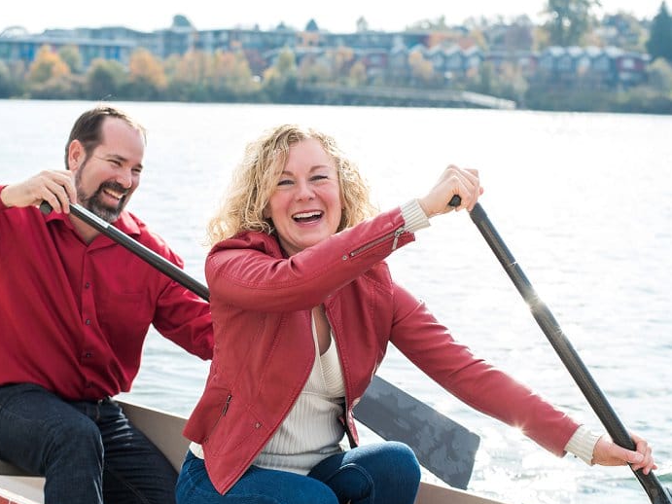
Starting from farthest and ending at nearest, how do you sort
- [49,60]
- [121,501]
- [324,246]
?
[49,60]
[121,501]
[324,246]

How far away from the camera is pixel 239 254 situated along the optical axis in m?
2.56

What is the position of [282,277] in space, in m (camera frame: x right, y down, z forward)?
(-0.11, 0.05, 2.42)

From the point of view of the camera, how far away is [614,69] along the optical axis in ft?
231

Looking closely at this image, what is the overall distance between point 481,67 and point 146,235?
2850 inches

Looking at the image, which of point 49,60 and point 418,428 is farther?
point 49,60

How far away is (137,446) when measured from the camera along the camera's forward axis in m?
3.55

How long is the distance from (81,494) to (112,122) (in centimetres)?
105

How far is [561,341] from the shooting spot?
113 inches

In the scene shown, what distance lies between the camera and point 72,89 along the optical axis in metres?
64.6

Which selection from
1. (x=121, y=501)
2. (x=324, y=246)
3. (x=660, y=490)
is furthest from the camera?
(x=121, y=501)

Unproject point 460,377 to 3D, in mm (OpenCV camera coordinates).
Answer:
(283, 284, 2785)

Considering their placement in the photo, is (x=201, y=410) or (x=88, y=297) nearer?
(x=201, y=410)

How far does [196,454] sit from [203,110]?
2532 inches

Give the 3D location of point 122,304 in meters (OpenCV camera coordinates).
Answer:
(-0.61, 0.15, 3.46)

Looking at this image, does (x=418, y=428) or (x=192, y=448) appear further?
(x=418, y=428)

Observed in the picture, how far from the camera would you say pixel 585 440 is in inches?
104

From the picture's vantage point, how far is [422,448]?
3.53m

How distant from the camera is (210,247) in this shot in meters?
2.77

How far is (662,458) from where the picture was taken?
7.36 metres

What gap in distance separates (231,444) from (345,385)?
289mm

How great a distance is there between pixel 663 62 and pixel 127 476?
227 feet

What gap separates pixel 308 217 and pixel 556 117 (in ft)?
227
